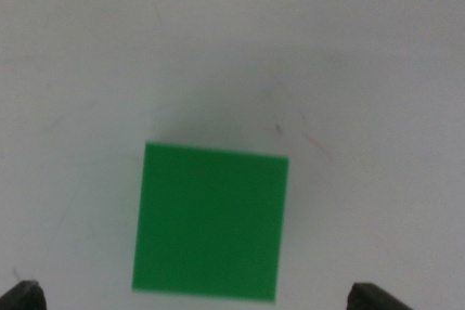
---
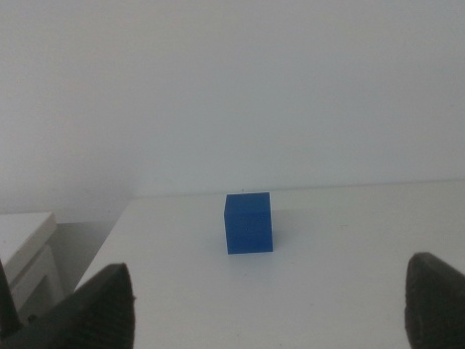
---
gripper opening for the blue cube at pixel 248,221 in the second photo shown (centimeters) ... 5.0
